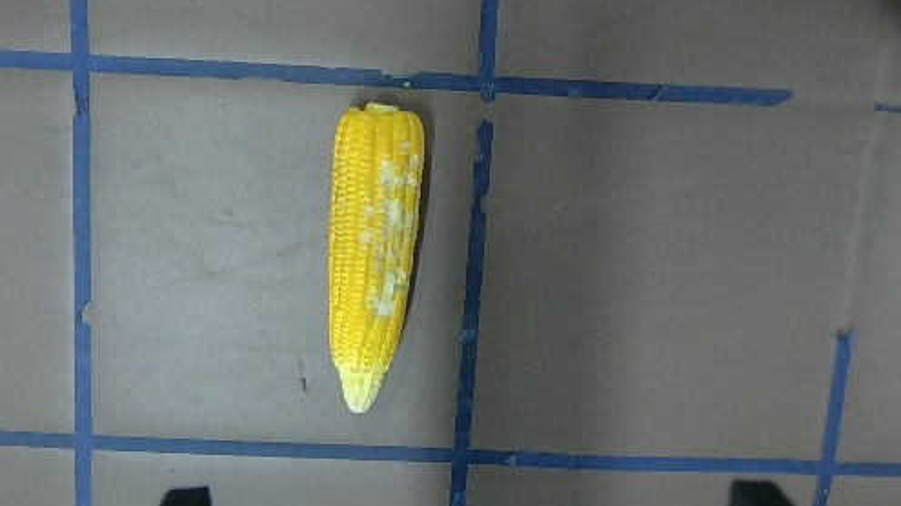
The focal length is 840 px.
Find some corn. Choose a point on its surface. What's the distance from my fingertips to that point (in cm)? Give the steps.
Where the fingertips would meet: pixel (463, 504), depth ≈ 16.0 cm
Corn: pixel (379, 157), depth ≈ 46.2 cm
Forward = object depth - fingertip depth = 46.2 - 16.0 = 30.2 cm
Right of the fingertips ≈ -2.3 cm
Down from the fingertips ≈ -8.2 cm
Distance = √(forward² + right² + down²) = √(30.2² + (-2.3)² + (-8.2)²) = 31.4 cm
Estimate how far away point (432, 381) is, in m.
0.536
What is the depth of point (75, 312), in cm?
52.1
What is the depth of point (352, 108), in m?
0.477
